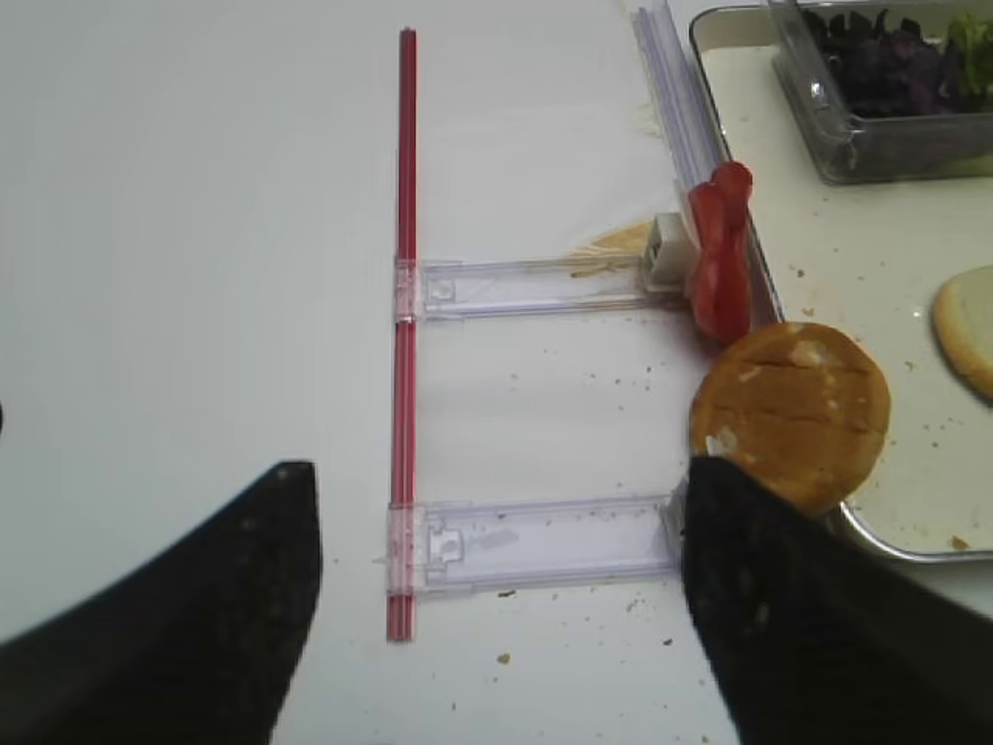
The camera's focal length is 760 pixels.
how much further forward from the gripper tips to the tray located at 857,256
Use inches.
Approximately 11.7 in
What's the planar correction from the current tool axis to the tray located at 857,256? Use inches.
Right: 7.7 in, down: 1.6 in
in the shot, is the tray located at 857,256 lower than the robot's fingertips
No
